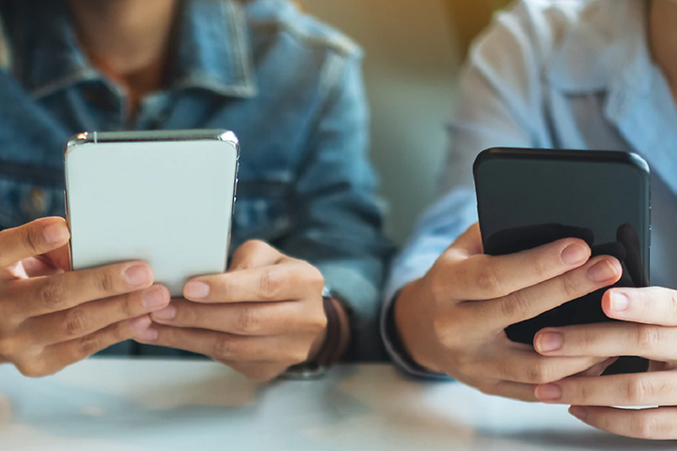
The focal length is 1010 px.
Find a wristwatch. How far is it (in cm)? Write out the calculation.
Position in the image: (326, 348)
Edge pixels: (307, 380), (337, 298)
Size in the image = √((337 − 307)² + (380 − 298)²) = 87 px
Physical size ≈ 4.6 cm
Depth = focal length × physical size / size in the image = 1010 × 4.6 / 87 = 53.4 cm
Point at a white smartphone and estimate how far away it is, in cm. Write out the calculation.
Position in the image: (152, 201)
Edge pixels: (66, 195), (233, 205)
Size in the image = √((233 − 66)² + (205 − 195)²) = 167 px
Physical size ≈ 7.1 cm
Depth = focal length × physical size / size in the image = 1010 × 7.1 / 167 = 42.9 cm
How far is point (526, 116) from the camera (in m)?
0.620
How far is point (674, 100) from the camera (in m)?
0.592
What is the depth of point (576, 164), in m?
0.409
